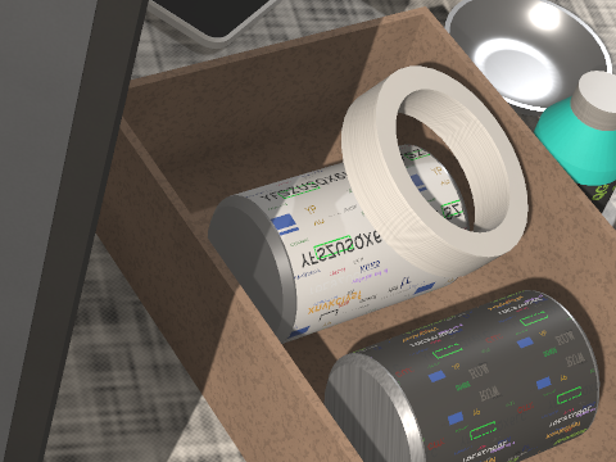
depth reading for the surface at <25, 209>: 0.444 metres.
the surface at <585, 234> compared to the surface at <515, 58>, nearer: The surface at <585, 234>.
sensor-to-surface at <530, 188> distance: 0.963 metres.
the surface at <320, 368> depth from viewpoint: 0.916 metres.
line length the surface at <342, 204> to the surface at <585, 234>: 0.131 metres.
